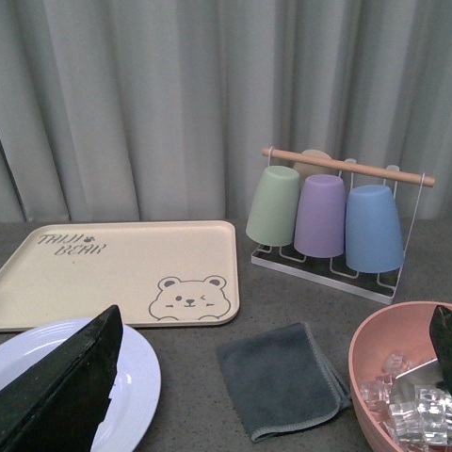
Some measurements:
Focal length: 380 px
Does pointing the jaws straight at the grey cloth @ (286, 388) require an upward or a downward shift in the gripper camera image?
=> down
Does pointing the jaws straight at the pink bowl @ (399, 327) require an upward or a downward shift in the gripper camera image?
=> down
Does pointing the jaws straight at the plate @ (136, 391) require an upward or a downward shift in the gripper camera image?
=> down
How far away along the pointing direction is the pink bowl from the gripper fingertips? No need to be exact.
=> roughly 22cm
